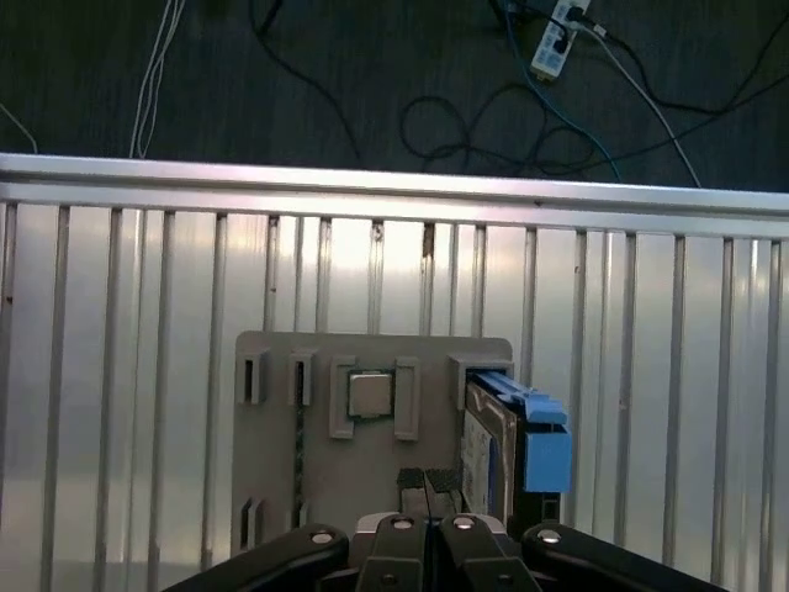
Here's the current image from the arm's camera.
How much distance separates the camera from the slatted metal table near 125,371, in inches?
14.5 in

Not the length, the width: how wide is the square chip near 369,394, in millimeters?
31 mm

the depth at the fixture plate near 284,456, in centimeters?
36.3 cm

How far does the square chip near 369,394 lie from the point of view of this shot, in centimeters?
35.7 cm

